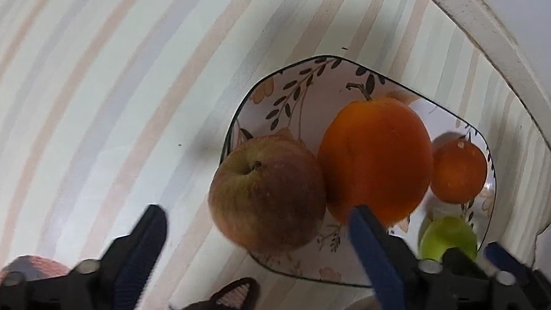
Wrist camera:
Which is nearer in depth, the brown fruit at (x=266, y=196) or the patterned oval plate?
a: the brown fruit
b: the patterned oval plate
=> a
Need depth of the green apple at (x=448, y=232) from the camera.
a: 15 in
b: 7 in
=> b
